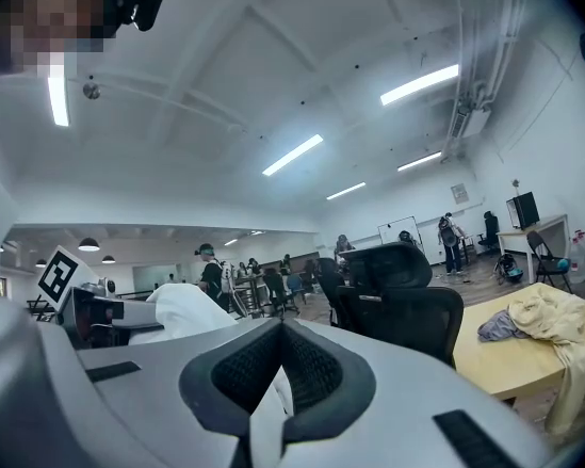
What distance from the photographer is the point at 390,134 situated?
10.771 ft

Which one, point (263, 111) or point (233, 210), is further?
point (233, 210)

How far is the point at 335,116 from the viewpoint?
2.827 meters

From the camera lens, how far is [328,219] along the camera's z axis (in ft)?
20.362

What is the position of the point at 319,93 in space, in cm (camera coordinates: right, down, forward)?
(49.1, -245.1, 230.9)

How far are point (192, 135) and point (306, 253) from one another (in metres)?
5.371

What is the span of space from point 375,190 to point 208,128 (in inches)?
200.86

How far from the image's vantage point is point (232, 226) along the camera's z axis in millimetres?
4207

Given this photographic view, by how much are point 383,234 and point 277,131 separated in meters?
4.341

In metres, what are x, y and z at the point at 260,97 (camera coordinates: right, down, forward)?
(-0.505, -2.314, 2.242)

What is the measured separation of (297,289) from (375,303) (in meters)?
3.408

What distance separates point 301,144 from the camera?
242.0 centimetres

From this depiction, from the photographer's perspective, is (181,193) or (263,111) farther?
(181,193)

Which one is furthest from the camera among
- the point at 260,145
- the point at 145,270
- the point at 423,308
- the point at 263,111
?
the point at 145,270

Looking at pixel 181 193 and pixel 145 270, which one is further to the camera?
pixel 145 270

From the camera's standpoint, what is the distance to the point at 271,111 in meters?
2.558

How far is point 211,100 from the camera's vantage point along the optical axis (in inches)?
80.73

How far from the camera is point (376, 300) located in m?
0.519

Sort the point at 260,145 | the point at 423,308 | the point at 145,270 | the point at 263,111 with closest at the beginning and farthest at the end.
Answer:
1. the point at 423,308
2. the point at 263,111
3. the point at 260,145
4. the point at 145,270

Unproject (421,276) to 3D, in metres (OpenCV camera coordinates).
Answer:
(0.399, 0.126, 0.416)

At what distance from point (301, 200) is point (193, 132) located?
431.6cm

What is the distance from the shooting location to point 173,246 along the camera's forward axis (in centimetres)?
483.7

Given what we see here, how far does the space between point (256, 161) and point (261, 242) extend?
2.990 m
